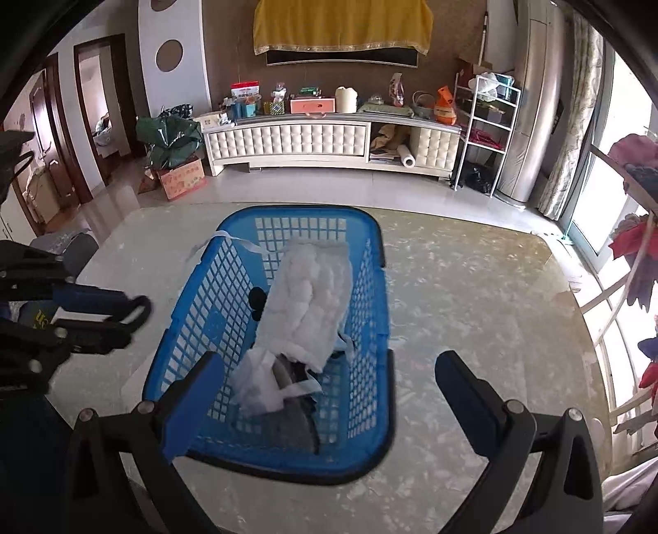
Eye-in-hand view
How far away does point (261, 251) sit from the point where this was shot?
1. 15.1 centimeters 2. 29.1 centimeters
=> 2
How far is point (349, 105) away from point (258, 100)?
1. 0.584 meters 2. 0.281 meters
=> 1
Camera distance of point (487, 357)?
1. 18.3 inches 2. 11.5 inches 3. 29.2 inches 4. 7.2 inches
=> 2
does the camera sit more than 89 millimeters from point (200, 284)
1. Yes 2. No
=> 1
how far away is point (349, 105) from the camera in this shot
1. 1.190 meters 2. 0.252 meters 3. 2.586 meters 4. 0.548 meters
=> 1
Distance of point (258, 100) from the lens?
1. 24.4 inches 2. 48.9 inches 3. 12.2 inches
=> 2
